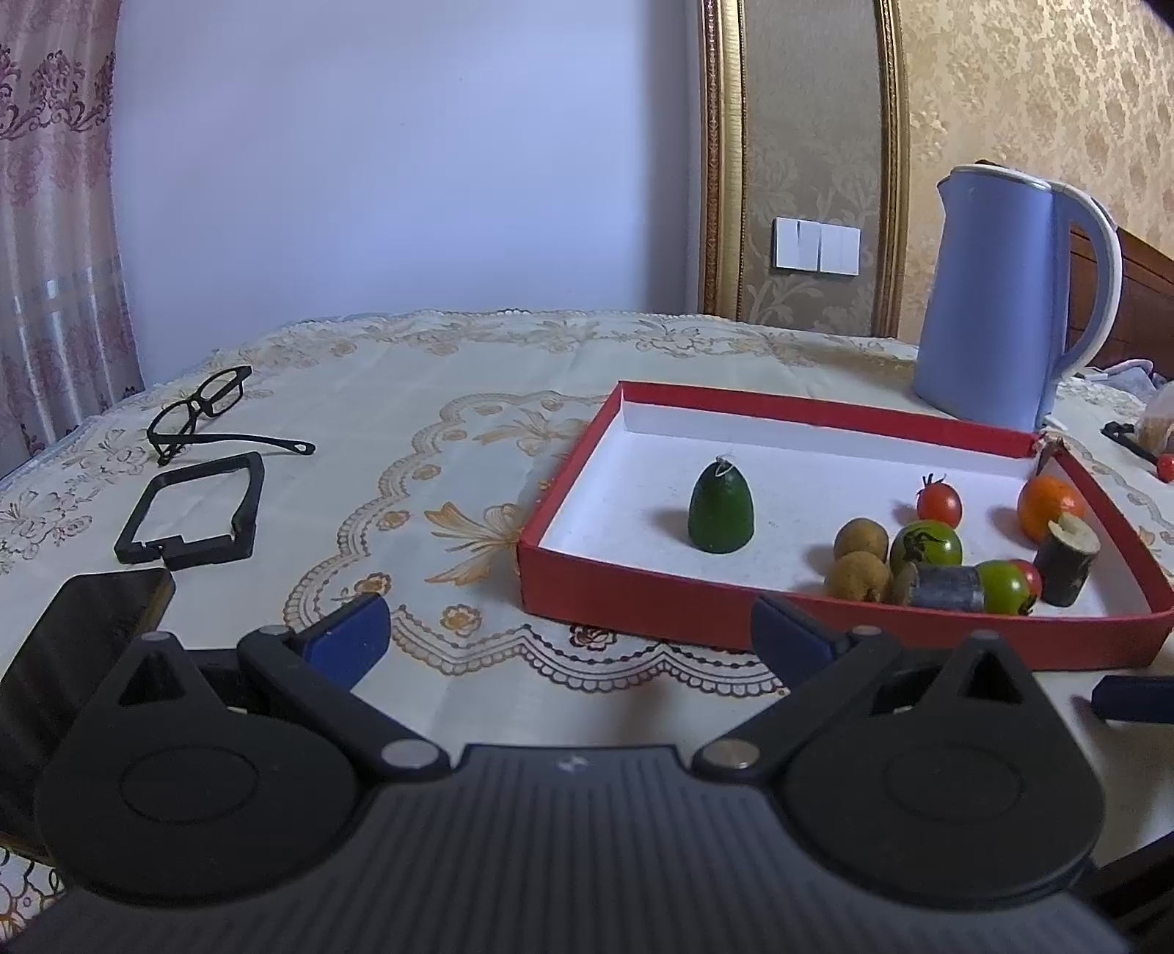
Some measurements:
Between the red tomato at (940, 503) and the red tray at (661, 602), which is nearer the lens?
red tray
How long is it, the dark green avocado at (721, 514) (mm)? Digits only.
44
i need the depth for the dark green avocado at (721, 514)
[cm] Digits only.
23.3
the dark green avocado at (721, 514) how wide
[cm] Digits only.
2.9
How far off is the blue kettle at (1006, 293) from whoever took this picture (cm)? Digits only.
33.2
